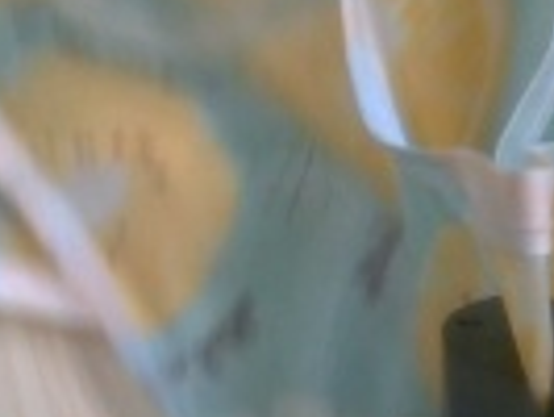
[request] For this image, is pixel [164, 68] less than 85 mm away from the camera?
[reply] No
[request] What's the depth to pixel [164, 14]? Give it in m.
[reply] 0.176 m
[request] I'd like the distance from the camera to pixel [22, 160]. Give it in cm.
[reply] 17.4 cm
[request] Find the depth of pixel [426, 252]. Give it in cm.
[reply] 13.8 cm
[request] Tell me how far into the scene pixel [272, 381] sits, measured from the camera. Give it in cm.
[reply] 15.9 cm
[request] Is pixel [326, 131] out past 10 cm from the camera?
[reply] Yes
